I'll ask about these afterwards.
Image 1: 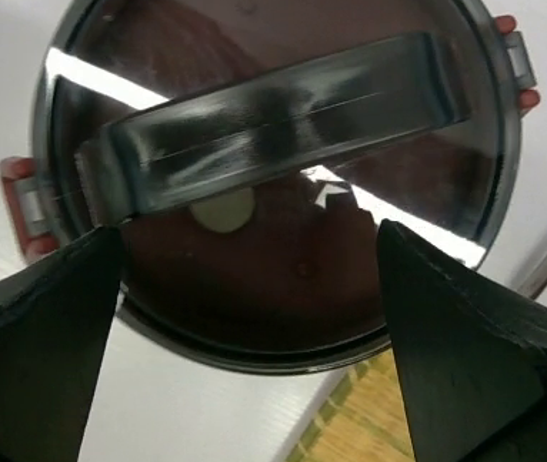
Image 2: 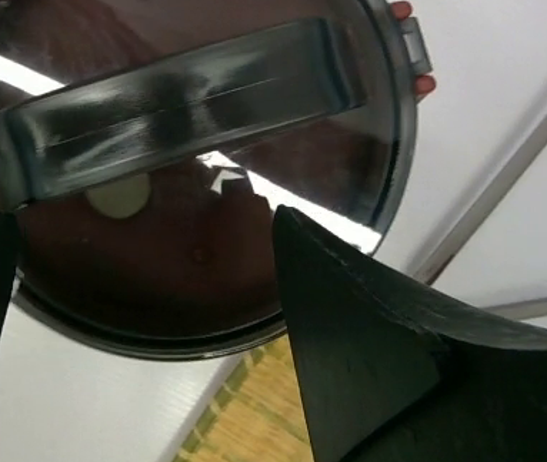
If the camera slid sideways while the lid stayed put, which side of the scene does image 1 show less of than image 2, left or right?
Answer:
right
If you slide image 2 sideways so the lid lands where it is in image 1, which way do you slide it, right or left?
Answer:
right
